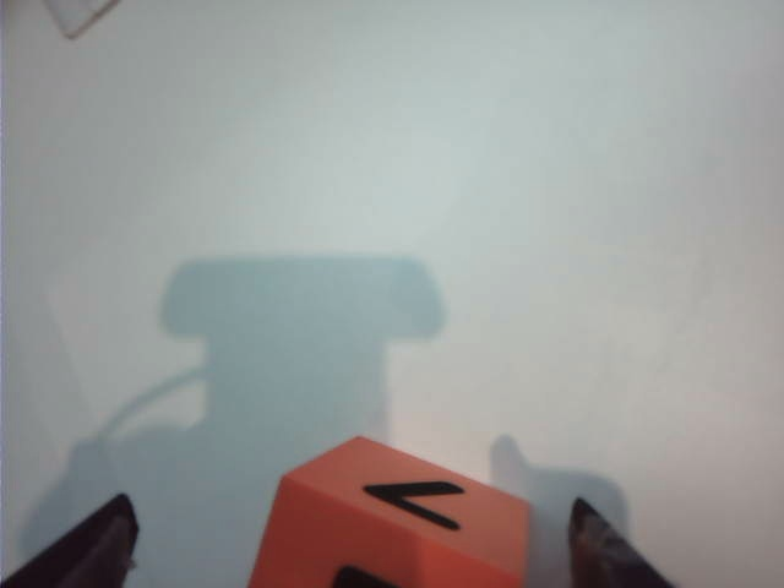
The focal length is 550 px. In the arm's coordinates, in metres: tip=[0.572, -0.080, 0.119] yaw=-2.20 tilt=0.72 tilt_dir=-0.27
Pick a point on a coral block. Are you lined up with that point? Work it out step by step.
Coral block: at (392, 521)
Going straight down, the gripper lands at: (377, 501)
Gap right in the image: about 0.005 m
Gap up in the image: about -0.003 m
Image right, in the arm's axes = (cos(yaw), sin(yaw)) = (cos(-2.20), sin(-2.20)) = (-0.589, -0.808)
Image up, in the arm's axes = (-sin(yaw), cos(yaw)) = (0.808, -0.589)
Move = gap right * image right + gap up * image up = 0.005 * (-0.589, -0.808) + (-0.003) * (0.808, -0.589) = (-0.005, -0.002) m
New position = tip + move = (0.572, -0.080) + (-0.005, -0.002) = (0.567, -0.082) m
Length of the move = sqrt((-0.005)^2 + (-0.002)^2) = 0.005 m
Lined up (within 0.02 m)? 0.005 < 0.02, so yes
